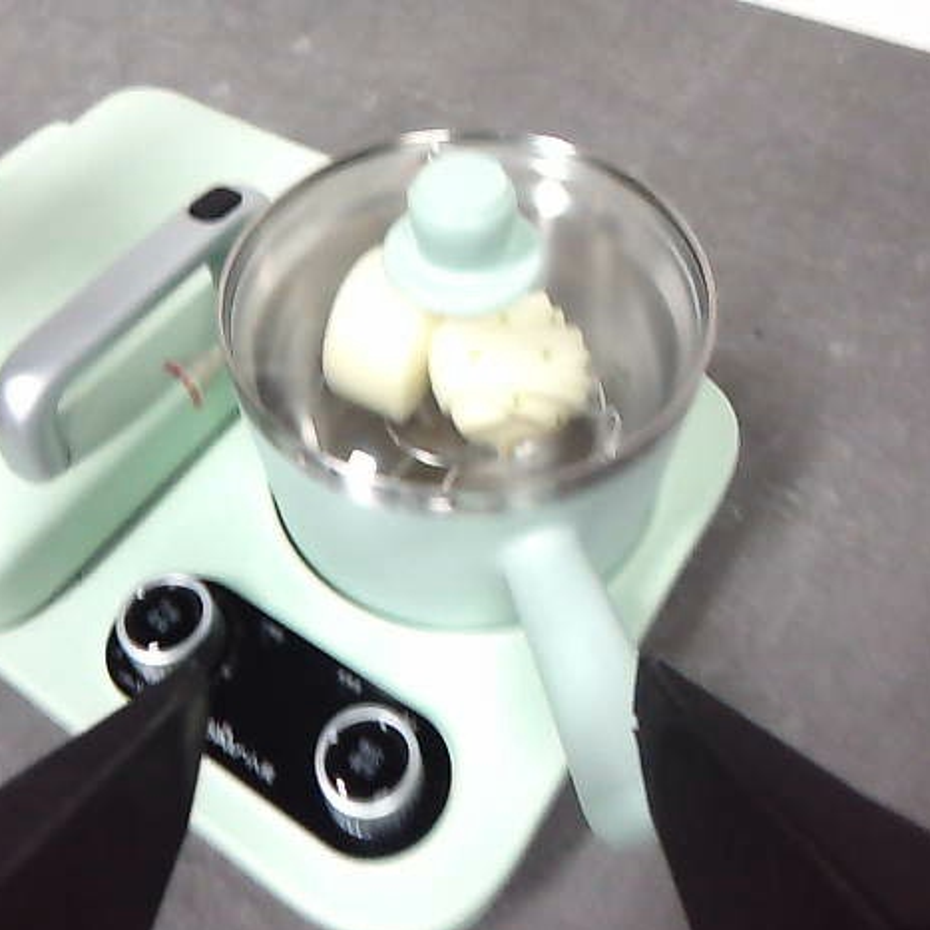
Suppose the smooth cream-white block bun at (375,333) stays put and the chrome handle is blown away from it. Would the chrome handle drift to the right in the photo?
no
Tap the smooth cream-white block bun on its left side, camera view. Does the smooth cream-white block bun end up closer or farther, relative to the chrome handle?
farther
